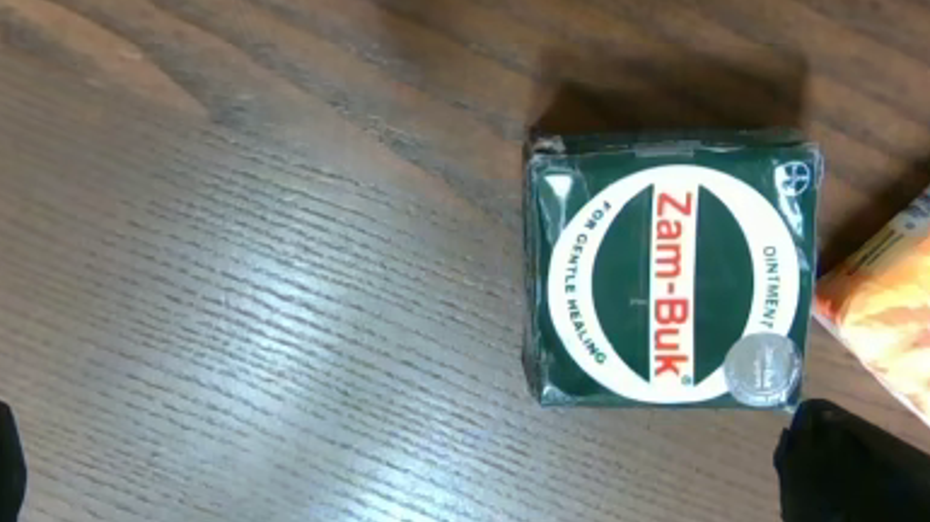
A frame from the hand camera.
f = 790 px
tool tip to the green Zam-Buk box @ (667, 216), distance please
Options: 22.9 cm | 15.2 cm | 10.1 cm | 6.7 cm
10.1 cm
